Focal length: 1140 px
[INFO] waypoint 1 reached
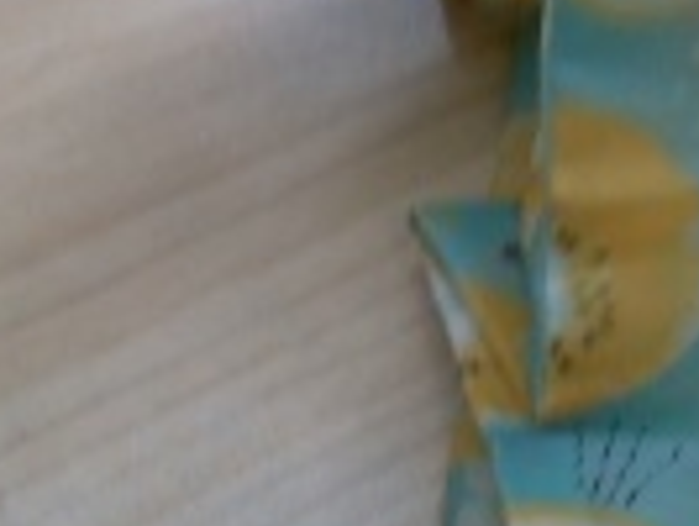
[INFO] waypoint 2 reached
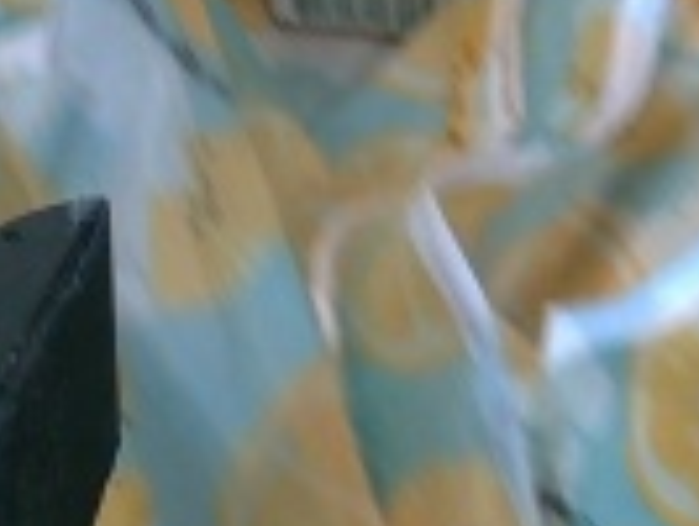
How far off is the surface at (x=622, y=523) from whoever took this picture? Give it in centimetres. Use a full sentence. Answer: In camera coordinates, the surface at (x=622, y=523) has a depth of 17.9 cm.
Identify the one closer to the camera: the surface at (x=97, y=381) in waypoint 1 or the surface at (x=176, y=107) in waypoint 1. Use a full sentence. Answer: Comparing how far the surface at (x=97, y=381) in waypoint 1 and the surface at (x=176, y=107) in waypoint 1 are from the camera, the nearer is the surface at (x=97, y=381) in waypoint 1.
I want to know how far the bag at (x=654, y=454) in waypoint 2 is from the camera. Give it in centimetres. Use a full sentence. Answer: In camera coordinates, the bag at (x=654, y=454) in waypoint 2 has a depth of 18.2 cm.
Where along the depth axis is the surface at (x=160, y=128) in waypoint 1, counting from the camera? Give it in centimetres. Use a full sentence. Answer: The distance between the lens and the surface at (x=160, y=128) in waypoint 1 is 20.6 cm.
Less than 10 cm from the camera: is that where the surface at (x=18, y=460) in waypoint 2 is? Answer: Yep
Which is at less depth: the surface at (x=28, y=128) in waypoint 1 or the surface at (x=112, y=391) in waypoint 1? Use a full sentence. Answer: For the surface at (x=28, y=128) in waypoint 1 versus the surface at (x=112, y=391) in waypoint 1, closer to the camera is the surface at (x=112, y=391) in waypoint 1.
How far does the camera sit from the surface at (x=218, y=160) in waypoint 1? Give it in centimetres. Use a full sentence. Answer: The depth of the surface at (x=218, y=160) in waypoint 1 is 20.4 cm.
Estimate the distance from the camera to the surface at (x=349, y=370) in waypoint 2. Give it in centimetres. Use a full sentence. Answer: The distance from the camera to the surface at (x=349, y=370) in waypoint 2 is 18.3 cm.
